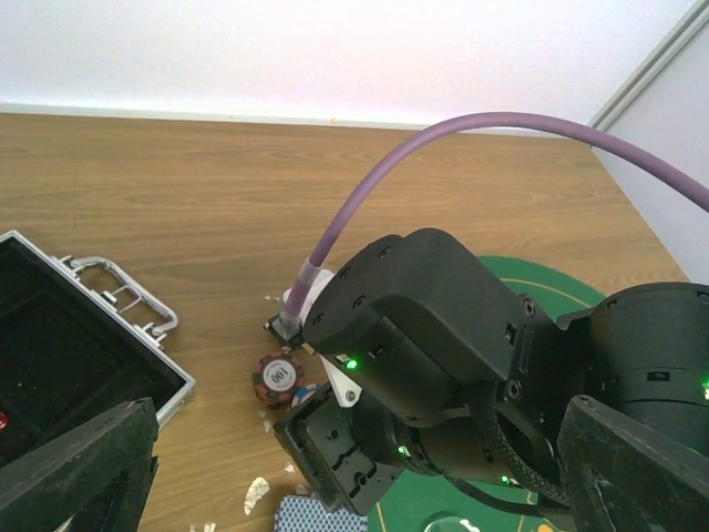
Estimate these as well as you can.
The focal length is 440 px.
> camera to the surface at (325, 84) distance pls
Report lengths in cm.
58.6
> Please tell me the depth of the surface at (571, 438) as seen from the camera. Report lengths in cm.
9.2
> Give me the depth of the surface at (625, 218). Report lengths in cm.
70.0
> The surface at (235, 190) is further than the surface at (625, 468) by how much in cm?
41.9
